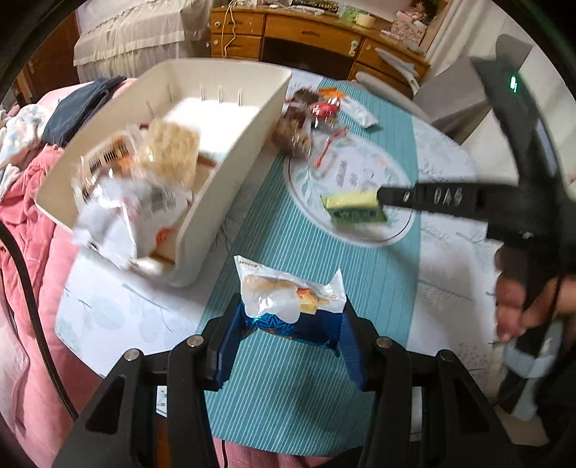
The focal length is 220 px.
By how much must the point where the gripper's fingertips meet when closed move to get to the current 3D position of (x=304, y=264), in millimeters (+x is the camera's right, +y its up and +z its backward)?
(19, 12, -110)

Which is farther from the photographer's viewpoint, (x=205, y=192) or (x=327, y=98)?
(x=327, y=98)

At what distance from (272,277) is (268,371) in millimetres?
135

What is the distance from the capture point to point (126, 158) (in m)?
0.19

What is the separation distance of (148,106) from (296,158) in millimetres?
284

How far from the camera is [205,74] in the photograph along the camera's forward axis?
0.27m

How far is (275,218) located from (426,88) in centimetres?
93.8

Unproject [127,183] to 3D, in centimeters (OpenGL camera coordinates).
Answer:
(-12.1, 4.6, -13.1)

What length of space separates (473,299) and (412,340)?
158 millimetres

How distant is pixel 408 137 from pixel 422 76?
79.3 centimetres

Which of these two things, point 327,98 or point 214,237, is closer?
point 214,237

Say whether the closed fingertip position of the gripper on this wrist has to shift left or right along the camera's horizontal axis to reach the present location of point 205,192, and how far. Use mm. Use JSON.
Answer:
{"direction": "left", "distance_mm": 60}

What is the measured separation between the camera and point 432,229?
290mm

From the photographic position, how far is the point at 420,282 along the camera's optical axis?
255 millimetres

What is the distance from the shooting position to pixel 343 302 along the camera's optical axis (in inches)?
4.22

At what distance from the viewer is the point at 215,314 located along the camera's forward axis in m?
0.21

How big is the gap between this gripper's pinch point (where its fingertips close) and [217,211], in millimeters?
116

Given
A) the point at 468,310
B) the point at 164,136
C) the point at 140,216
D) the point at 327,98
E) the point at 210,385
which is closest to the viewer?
the point at 210,385

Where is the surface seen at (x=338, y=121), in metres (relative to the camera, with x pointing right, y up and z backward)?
(0.082, 0.194, -0.306)

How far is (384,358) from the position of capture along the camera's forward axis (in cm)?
6.6

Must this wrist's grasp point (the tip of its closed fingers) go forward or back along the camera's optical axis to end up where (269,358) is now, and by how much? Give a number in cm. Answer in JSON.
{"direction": "forward", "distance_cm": 6.9}

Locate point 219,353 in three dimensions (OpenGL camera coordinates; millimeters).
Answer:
(-24, -39, -70)

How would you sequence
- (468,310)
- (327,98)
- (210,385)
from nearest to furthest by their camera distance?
1. (210,385)
2. (468,310)
3. (327,98)

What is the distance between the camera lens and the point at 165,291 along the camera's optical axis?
20.6 cm

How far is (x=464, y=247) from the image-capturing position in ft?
0.96

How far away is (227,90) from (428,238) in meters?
0.40

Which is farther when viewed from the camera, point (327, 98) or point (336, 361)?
point (327, 98)
